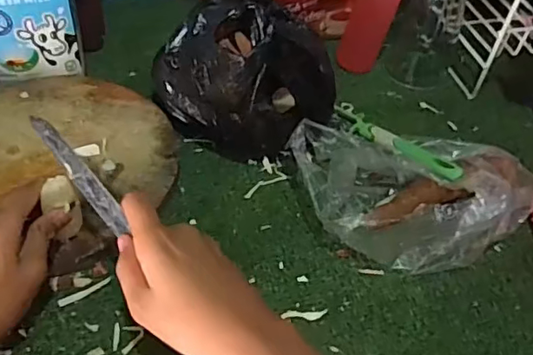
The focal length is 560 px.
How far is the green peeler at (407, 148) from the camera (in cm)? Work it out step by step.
Edges: (335, 112), (462, 177)
Real size ≈ 14.7 cm
Apparent size = √((462 - 335)² + (177 - 112)²) = 143 px
Distance from the camera = focal length · real size / apparent size = 560 · 14.7 / 143 = 57.6 cm
